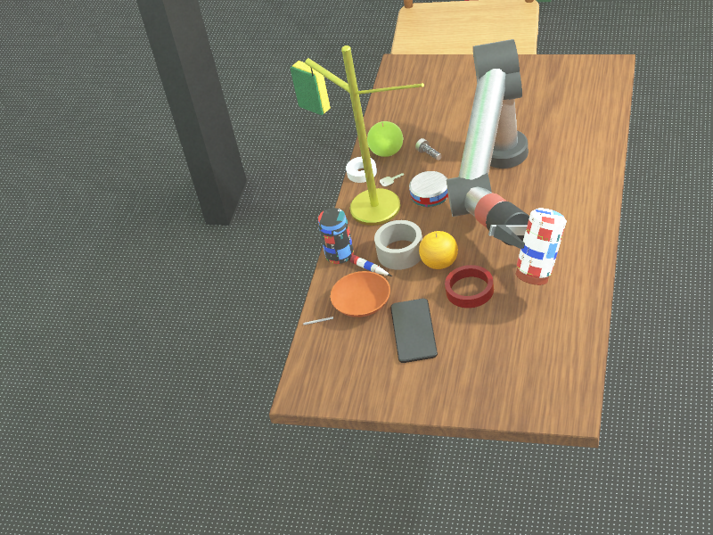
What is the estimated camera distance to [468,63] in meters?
3.099

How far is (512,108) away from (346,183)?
1.318ft

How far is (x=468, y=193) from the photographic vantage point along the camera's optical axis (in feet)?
8.566

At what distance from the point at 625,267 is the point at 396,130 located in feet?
3.926

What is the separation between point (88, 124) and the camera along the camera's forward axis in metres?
4.677

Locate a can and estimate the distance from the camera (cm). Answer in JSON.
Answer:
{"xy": [429, 189], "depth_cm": 274.4}

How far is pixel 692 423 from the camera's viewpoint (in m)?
3.349

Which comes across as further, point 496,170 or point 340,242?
point 496,170

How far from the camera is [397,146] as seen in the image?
2.860 m

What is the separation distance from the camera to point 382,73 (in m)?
3.122

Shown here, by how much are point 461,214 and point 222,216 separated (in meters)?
1.629

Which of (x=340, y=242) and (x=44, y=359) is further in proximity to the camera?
(x=44, y=359)

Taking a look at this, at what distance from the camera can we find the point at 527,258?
2.435 m

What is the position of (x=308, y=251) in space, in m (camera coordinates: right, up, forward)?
(-0.149, 0.049, 4.026)

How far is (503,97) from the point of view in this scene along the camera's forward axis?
2668 millimetres

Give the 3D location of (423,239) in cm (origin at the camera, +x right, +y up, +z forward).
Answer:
(13.5, 5.6, 259.7)

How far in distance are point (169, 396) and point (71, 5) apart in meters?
2.238

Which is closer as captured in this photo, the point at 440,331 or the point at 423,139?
the point at 440,331
